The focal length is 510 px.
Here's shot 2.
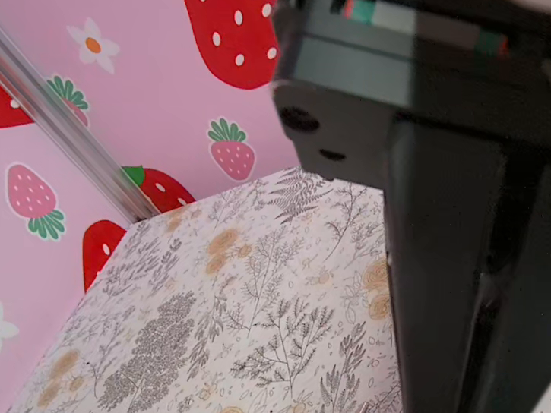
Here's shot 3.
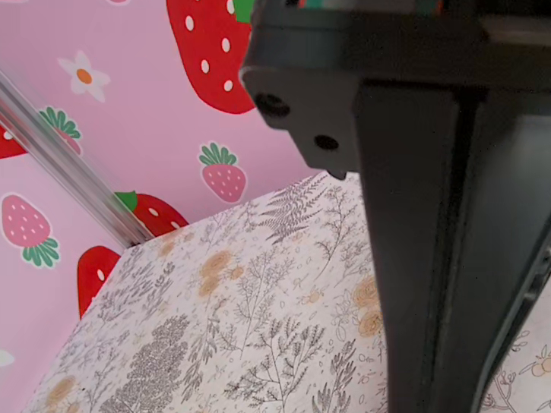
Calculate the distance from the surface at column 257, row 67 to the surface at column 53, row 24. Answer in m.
0.725 meters.
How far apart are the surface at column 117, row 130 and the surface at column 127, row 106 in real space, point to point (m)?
0.046 meters.
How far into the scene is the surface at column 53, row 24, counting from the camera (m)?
0.773 meters.
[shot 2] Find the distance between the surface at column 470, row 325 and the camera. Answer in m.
0.082 meters.
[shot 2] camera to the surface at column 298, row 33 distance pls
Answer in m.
0.100 meters.
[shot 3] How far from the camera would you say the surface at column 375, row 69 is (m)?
0.102 meters.
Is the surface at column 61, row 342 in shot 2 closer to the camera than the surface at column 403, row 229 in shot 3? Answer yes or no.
No.
